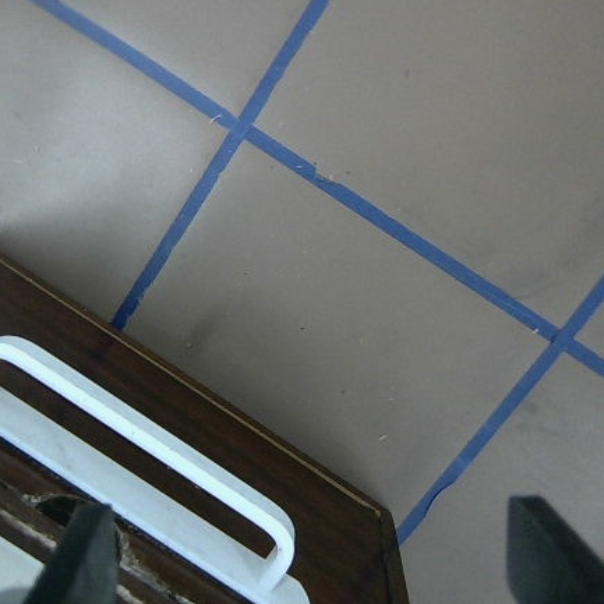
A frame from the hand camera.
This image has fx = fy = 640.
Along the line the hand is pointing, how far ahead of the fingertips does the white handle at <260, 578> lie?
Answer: ~118mm
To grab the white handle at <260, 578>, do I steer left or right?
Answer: left
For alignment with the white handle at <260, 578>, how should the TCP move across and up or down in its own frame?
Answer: left: 12mm, then down: 85mm
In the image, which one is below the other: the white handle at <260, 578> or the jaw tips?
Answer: the white handle at <260, 578>
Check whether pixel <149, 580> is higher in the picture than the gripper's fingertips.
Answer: no
